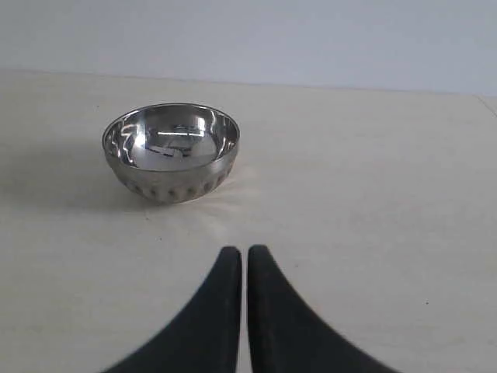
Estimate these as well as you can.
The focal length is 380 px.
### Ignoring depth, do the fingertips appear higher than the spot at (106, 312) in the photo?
yes

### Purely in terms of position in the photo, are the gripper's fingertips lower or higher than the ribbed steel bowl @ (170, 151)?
lower

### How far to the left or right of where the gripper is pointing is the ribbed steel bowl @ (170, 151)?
left 8 centimetres

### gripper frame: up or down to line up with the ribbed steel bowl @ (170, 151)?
down

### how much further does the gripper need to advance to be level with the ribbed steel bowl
31 centimetres

